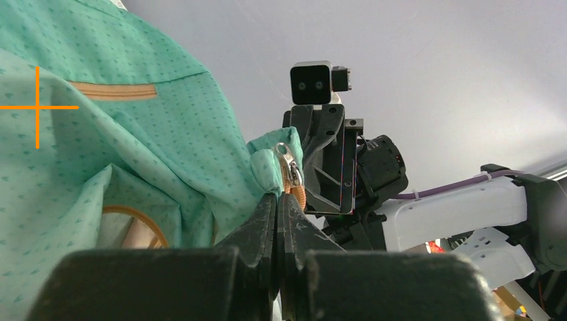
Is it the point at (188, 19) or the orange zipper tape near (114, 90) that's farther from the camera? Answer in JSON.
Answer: {"estimate": "point at (188, 19)"}
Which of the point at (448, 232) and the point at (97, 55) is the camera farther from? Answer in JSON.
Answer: {"estimate": "point at (448, 232)"}
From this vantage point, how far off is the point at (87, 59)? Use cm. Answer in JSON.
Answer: {"estimate_cm": 18.0}
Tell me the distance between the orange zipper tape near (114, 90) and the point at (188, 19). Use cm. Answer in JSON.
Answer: {"estimate_cm": 27.8}
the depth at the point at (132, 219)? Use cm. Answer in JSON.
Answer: {"estimate_cm": 17.2}
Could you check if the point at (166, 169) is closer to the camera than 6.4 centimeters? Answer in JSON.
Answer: {"estimate": false}
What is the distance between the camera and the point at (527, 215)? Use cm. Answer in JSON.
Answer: {"estimate_cm": 34.7}
